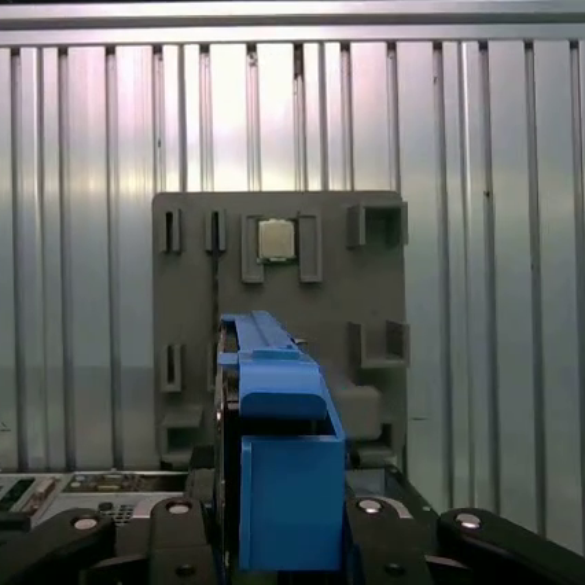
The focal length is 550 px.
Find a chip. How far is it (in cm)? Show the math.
Position in the image: (275, 241)
Edges: (275, 218), (277, 261)
Apparent span = √((277 - 275)² + (261 - 218)²) = 43 px
Real span ≈ 3.4 cm
Distance = focal length × real span / apparent span = 550 × 3.4 / 43 = 43.5 cm
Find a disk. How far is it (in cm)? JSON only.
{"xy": [282, 462], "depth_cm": 11.0}
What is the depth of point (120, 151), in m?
0.458
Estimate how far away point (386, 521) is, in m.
0.106
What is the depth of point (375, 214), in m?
0.439
